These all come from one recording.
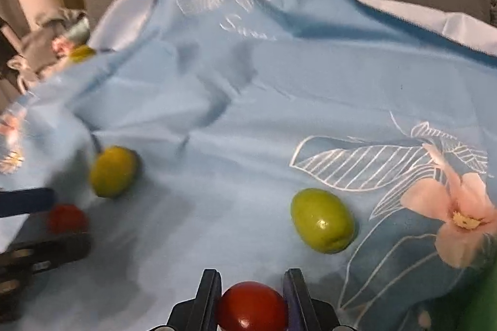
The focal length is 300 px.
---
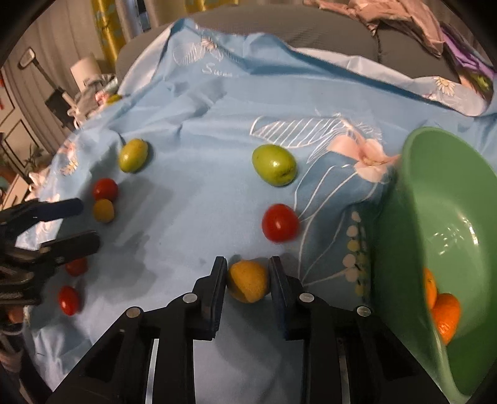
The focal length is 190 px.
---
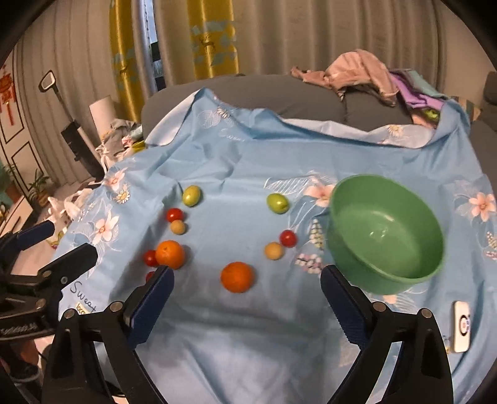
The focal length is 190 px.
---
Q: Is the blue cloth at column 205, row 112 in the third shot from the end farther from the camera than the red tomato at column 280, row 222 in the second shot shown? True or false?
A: True
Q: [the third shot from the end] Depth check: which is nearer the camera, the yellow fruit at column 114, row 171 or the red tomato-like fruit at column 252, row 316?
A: The red tomato-like fruit
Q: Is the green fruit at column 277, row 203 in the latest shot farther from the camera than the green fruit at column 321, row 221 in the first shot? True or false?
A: True
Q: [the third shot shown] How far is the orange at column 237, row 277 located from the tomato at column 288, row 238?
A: 9.9 cm
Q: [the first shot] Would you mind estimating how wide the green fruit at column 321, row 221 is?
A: 4.4 cm
